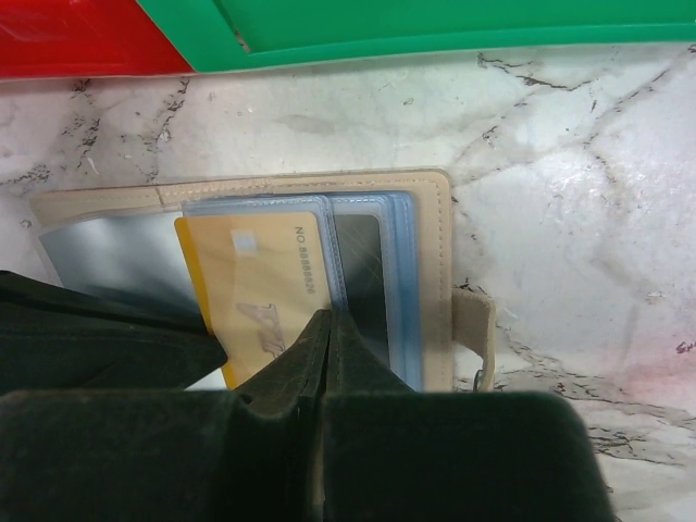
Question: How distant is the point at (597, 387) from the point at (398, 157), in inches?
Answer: 4.2 inches

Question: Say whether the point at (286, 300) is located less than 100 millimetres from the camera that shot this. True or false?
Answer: False

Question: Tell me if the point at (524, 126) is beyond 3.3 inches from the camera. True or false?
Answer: True

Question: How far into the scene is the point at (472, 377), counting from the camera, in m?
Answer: 0.160 metres

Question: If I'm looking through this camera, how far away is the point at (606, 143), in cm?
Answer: 11.7 centimetres

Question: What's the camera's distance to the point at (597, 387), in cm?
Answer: 15.0 centimetres

